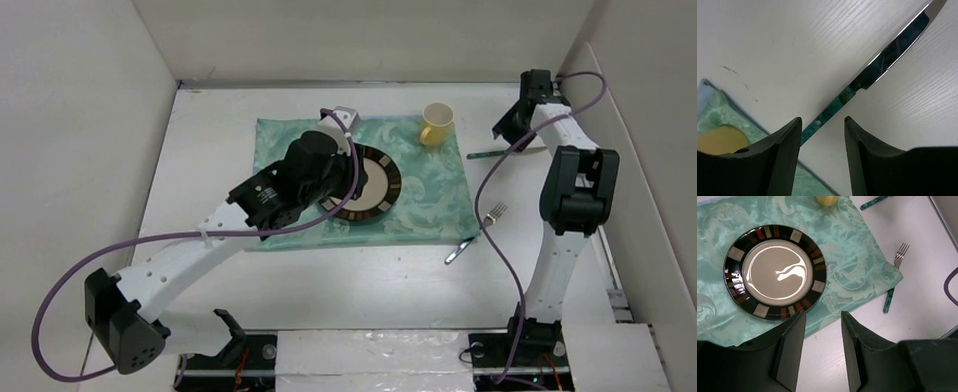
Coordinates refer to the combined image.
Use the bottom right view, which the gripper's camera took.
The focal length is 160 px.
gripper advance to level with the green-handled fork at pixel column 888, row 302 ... 17.8 centimeters.
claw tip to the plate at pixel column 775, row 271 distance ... 26.3 centimeters.
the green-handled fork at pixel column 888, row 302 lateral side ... Right.
